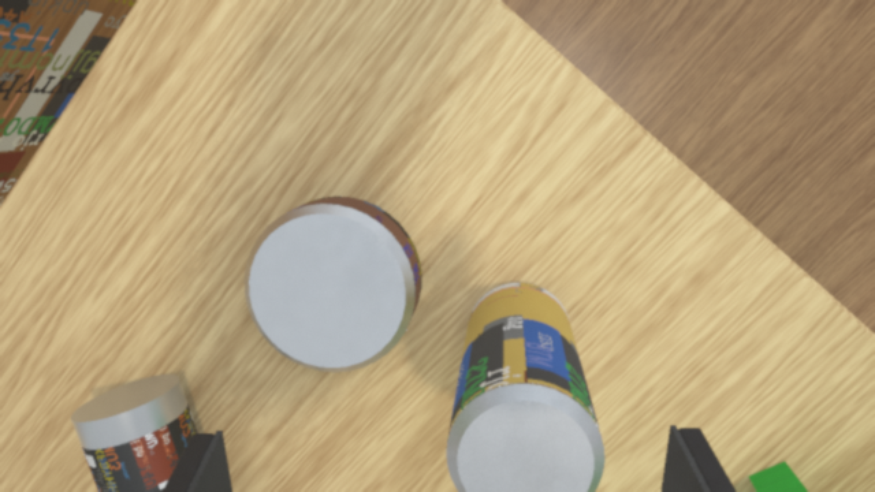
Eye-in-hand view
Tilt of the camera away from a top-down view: 14°
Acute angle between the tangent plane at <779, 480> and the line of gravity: 0°
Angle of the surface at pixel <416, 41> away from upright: 90°
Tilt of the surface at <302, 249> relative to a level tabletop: 0°
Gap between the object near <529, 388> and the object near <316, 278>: 0.028 m
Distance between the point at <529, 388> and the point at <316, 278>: 0.138 m
